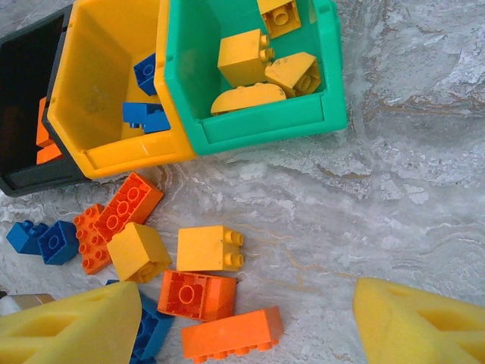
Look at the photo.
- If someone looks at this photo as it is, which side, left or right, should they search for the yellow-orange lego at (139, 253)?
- Left
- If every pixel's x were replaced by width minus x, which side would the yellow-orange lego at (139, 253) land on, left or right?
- Right
